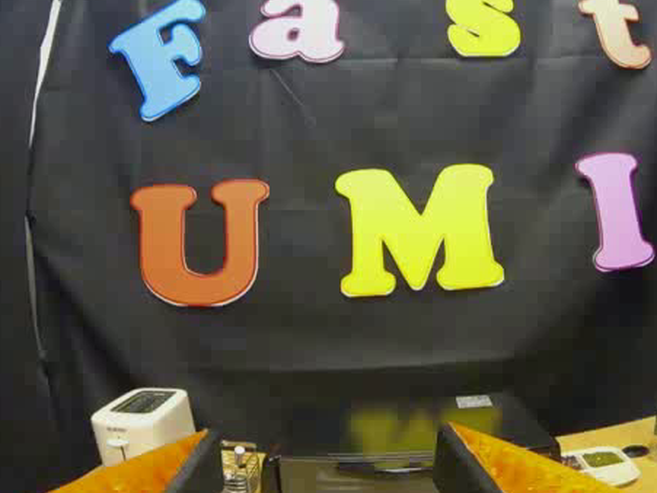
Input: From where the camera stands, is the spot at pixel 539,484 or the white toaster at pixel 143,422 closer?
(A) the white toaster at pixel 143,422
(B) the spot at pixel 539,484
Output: B
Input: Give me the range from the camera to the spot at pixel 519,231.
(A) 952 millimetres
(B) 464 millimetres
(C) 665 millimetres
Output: A
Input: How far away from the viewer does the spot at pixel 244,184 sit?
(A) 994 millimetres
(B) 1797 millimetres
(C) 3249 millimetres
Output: A
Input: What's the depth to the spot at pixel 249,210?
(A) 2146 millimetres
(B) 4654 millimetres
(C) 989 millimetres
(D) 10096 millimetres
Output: C
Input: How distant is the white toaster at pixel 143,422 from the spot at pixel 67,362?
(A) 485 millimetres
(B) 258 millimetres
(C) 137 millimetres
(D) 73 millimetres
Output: A
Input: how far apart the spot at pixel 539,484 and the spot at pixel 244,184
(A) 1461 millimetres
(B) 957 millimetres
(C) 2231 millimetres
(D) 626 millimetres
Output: B
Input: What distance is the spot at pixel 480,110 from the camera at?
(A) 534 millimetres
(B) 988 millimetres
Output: B
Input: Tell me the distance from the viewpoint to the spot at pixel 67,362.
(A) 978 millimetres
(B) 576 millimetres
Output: A
